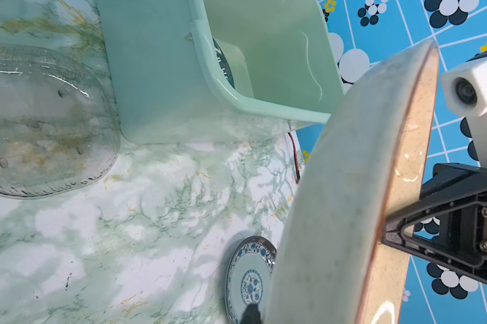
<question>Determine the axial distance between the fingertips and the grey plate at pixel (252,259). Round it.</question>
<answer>0.32 metres</answer>
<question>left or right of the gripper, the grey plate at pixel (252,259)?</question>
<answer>left</answer>
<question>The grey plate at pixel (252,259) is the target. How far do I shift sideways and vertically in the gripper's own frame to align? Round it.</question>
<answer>left 0.04 metres and down 0.30 metres</answer>
